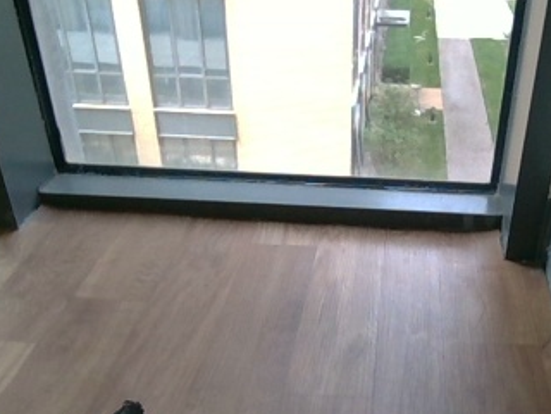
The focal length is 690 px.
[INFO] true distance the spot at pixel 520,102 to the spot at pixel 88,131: 32.0 inches
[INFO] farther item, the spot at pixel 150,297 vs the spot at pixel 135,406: The spot at pixel 150,297
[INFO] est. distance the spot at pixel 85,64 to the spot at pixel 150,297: 21.1 inches
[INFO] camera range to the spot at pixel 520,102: 40.6 inches
